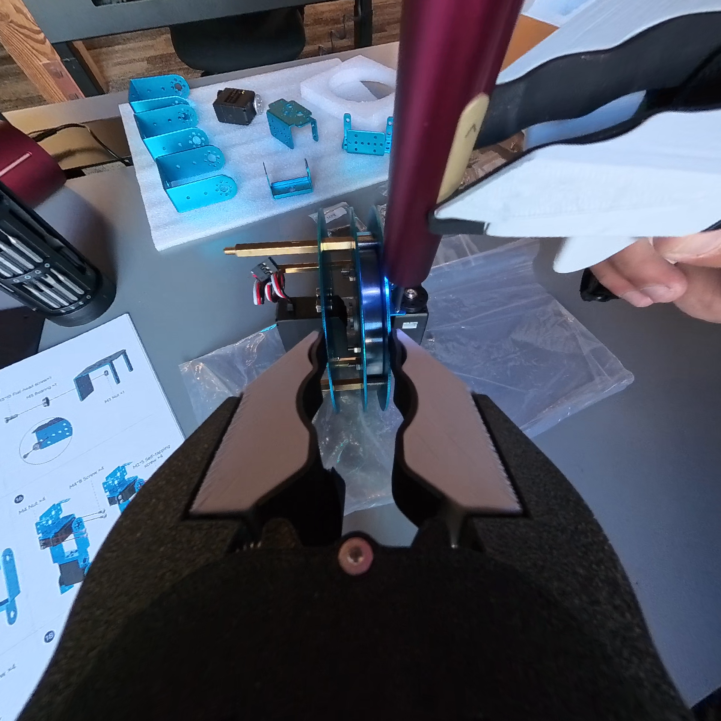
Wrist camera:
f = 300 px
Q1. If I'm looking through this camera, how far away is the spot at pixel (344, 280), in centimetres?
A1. Maybe 14.1 centimetres.

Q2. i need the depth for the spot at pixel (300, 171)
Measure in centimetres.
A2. 33.7 centimetres, roughly.

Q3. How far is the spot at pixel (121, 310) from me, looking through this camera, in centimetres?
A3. Somewhere near 26.2 centimetres.

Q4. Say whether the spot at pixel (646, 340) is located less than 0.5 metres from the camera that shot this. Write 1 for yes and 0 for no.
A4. 1

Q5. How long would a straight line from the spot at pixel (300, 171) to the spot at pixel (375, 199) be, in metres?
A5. It comes to 0.093 metres.

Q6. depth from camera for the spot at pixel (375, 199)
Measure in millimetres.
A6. Somewhere near 322 millimetres.

